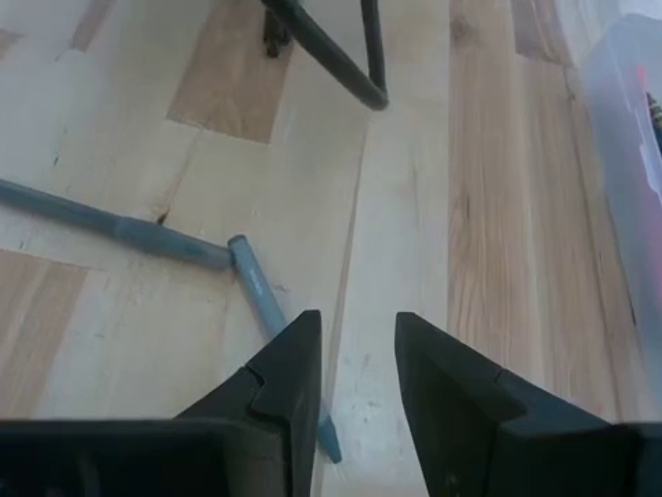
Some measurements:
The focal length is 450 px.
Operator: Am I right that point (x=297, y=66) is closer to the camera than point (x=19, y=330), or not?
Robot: No
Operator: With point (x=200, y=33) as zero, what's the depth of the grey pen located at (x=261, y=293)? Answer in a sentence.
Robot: That's about -5.3 centimetres.
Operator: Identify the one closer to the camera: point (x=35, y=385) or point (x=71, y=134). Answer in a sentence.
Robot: Point (x=35, y=385) is closer.
